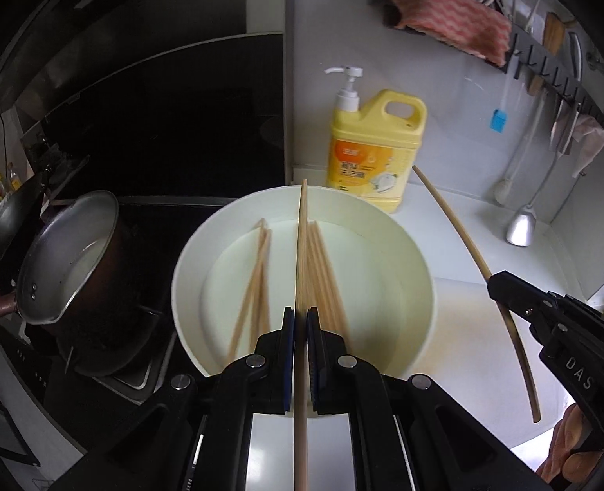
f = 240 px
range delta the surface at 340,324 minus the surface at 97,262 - 4.0 inches
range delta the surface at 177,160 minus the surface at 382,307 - 3.7 inches
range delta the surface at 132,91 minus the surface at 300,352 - 5.8 inches
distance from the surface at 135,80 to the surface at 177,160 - 7.0 inches
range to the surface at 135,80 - 9.7 inches
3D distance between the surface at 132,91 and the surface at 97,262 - 12.1 inches
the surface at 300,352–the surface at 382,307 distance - 7.6 inches
